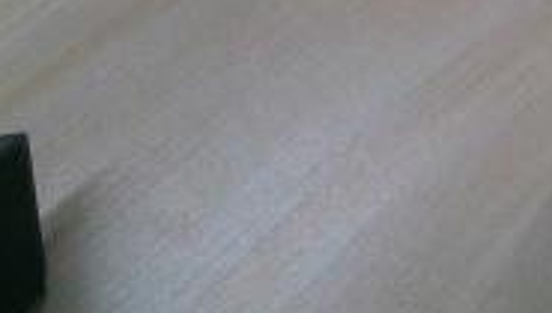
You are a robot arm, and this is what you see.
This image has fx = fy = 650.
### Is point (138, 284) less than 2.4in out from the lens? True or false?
false

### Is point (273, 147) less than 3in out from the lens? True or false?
false

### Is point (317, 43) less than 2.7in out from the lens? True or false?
false

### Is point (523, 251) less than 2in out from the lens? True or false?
false

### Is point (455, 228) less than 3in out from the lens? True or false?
false

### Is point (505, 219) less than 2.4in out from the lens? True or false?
false

